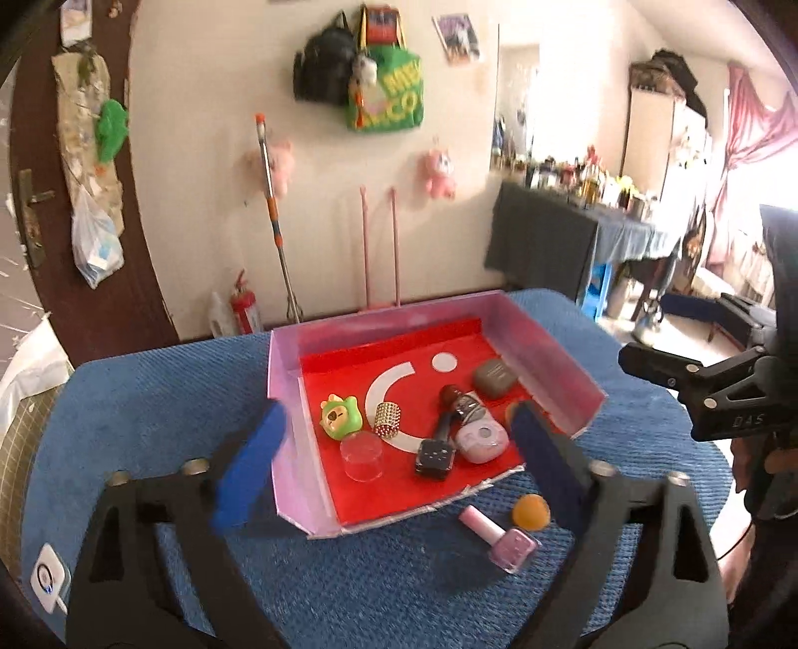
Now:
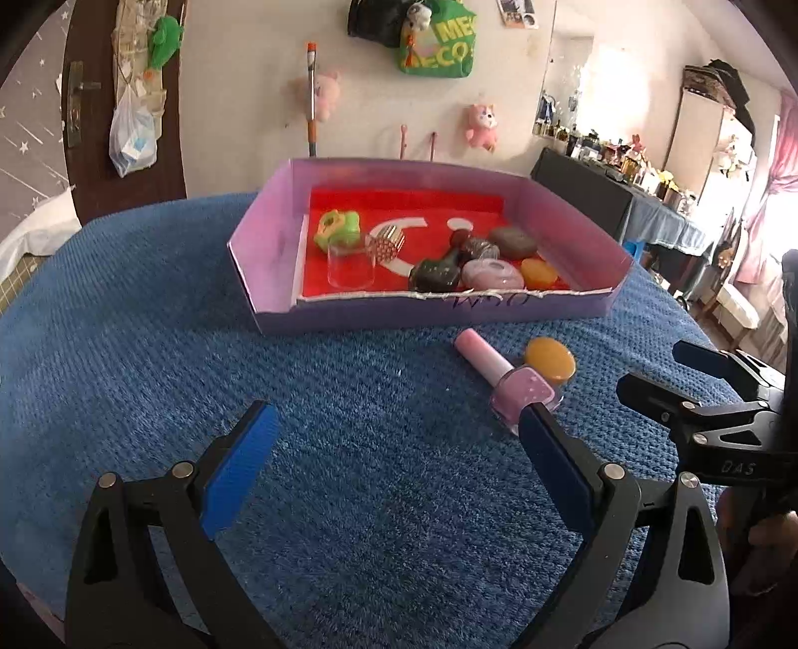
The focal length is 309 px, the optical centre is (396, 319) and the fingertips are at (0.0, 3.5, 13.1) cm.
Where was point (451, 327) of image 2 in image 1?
[455, 502]
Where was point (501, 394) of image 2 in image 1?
[496, 552]
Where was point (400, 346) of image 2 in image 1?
[419, 527]
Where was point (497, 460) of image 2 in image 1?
[496, 592]
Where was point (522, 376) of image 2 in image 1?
[511, 538]
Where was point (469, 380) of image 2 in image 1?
[472, 542]
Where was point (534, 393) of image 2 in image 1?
[520, 548]
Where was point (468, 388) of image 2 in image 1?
[472, 549]
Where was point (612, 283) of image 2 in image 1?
[587, 419]
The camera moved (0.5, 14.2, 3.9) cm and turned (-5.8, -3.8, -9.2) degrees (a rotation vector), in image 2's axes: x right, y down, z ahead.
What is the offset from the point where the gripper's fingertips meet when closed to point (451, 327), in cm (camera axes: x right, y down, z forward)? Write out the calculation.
In image 1: (455, 502)
Lens distortion: too large to triangulate
Depth by eye ~ 22.0 cm
Right of the camera = (x - centre x) * depth / focal length = (451 - 396) * 22.0 / 309 = 3.9 cm
Down from the camera = (y - centre y) * depth / focal length = (327 - 319) * 22.0 / 309 = 0.6 cm
Offset = (right, down, depth) - fingertips = (3.9, 0.6, 22.0) - (0.0, 3.5, 13.1) = (3.9, -2.9, 8.9) cm
Would closing now pinch that exact spot? no
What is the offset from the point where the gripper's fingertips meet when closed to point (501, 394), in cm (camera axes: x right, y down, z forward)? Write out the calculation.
In image 1: (496, 552)
Lens distortion: too large to triangulate
Depth by eye ~ 16.2 cm
Right of the camera ~ 5.9 cm
Down from the camera ~ 4.2 cm
Offset = (right, down, depth) - fingertips = (5.9, 4.2, 16.2) - (0.0, 3.5, 13.1) = (5.9, 0.7, 3.1) cm
Would closing now pinch that exact spot? no
